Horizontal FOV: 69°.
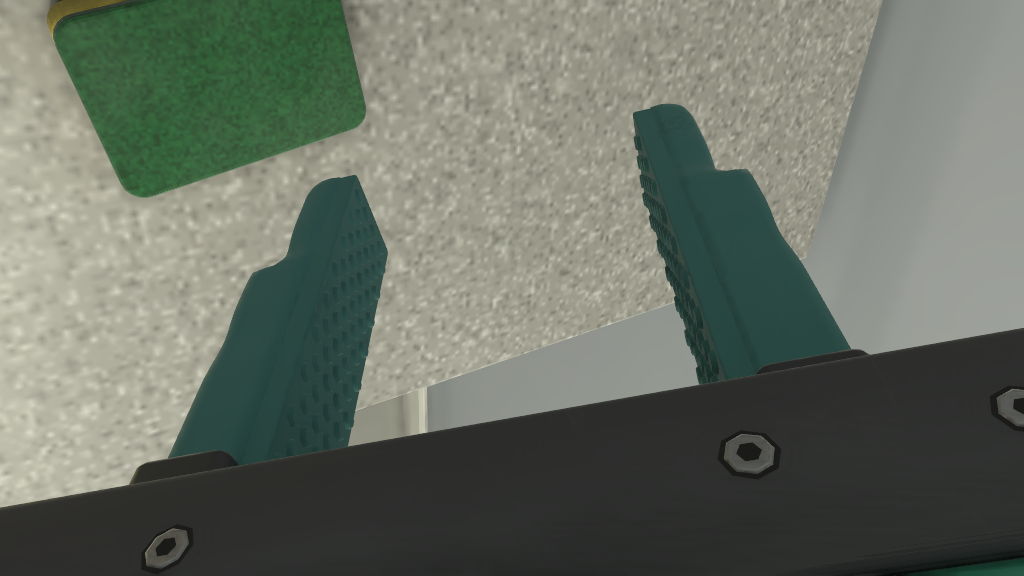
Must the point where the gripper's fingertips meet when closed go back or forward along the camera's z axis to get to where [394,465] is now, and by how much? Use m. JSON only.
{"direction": "back", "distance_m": 0.084}

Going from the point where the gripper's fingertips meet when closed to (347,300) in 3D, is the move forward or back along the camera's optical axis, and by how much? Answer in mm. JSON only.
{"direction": "back", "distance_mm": 22}

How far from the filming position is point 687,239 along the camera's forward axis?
105mm

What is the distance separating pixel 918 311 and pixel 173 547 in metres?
0.62

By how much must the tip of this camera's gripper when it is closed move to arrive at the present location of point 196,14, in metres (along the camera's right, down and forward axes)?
(-0.104, -0.071, 0.099)

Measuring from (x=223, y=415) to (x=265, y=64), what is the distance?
0.672 feet

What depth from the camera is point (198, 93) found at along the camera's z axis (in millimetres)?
262

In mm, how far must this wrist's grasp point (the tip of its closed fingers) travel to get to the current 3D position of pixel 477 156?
232

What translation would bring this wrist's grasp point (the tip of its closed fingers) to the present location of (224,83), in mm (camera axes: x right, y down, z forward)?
(-101, -52, 114)

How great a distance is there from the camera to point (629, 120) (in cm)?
42.2

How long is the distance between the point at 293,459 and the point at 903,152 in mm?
594

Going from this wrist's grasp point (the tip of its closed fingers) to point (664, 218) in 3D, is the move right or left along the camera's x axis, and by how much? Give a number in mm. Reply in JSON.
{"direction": "right", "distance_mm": 25}

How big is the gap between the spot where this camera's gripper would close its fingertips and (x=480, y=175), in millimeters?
236

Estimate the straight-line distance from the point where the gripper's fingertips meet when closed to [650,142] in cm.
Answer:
3.4

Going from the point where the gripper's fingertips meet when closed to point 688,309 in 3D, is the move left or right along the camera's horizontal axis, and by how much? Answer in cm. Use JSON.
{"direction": "right", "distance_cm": 2.7}

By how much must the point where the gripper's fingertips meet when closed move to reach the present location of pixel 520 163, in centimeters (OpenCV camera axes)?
(0.6, -4.5, 24.3)

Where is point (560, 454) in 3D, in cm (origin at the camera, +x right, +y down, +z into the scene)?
(0.4, 1.4, 6.3)

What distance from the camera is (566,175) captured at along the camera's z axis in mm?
416

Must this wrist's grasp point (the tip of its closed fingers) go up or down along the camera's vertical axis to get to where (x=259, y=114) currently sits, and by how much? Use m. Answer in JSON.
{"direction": "up", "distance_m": 0.044}

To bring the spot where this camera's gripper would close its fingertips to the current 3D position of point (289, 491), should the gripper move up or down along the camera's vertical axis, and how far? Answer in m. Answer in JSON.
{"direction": "down", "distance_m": 0.039}
